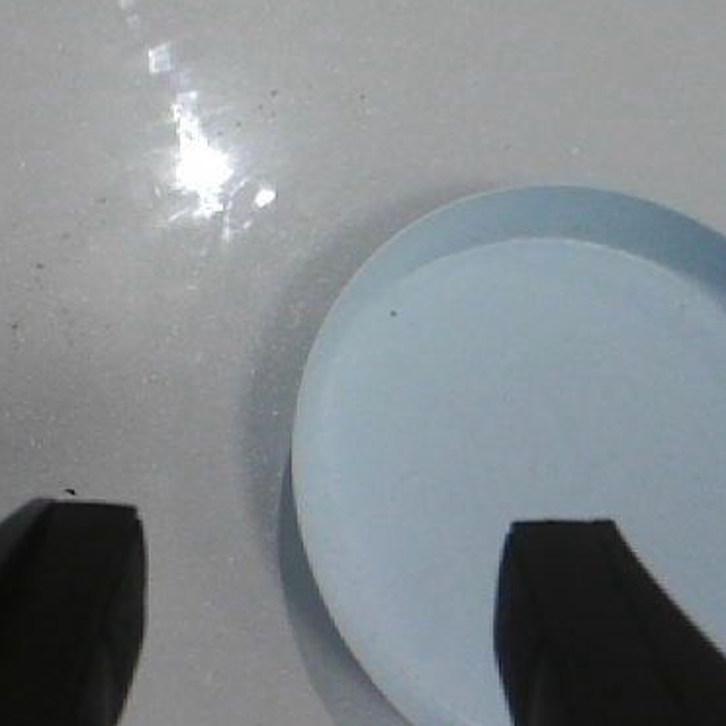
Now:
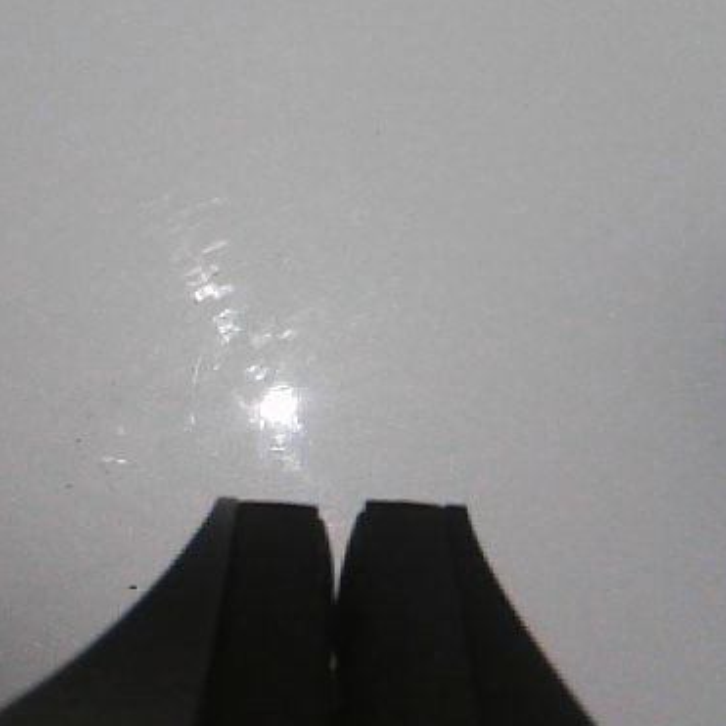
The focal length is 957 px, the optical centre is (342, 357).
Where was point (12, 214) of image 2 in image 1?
out of view
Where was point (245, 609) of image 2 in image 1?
on the gripper
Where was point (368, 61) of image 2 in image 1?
out of view
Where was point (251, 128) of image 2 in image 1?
out of view
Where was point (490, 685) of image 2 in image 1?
on the gripper
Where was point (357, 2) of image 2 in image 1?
out of view
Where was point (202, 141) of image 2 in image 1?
out of view
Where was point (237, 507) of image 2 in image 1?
on the gripper
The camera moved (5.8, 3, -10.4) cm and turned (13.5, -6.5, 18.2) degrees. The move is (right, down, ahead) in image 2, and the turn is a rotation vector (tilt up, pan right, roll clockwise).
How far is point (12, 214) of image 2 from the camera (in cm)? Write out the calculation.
In image 1: out of view, so can't triangulate
Depth ≈ 47.2 cm
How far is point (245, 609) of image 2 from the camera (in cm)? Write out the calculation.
In image 1: it moves with the camera, so can't triangulate
Depth ≈ 9.3 cm
